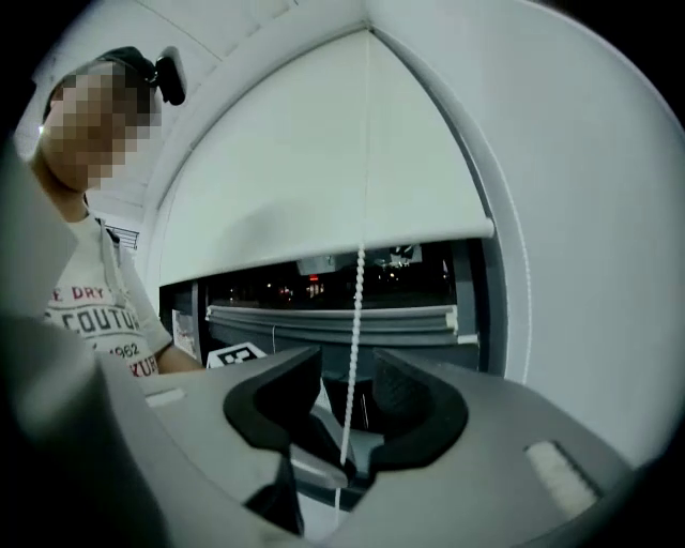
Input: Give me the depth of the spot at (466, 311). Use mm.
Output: about 216 mm
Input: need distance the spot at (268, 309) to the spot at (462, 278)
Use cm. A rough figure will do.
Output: about 43 cm
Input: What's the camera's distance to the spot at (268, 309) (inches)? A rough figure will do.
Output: about 15 in
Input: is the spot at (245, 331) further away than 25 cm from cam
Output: yes
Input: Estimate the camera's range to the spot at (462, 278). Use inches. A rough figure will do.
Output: about 9 in
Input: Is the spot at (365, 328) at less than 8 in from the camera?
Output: no
